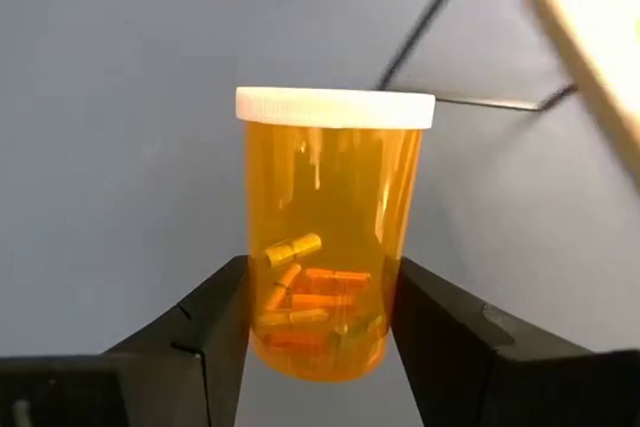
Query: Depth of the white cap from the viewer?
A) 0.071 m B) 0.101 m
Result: A
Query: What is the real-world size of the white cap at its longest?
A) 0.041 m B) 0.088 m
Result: A
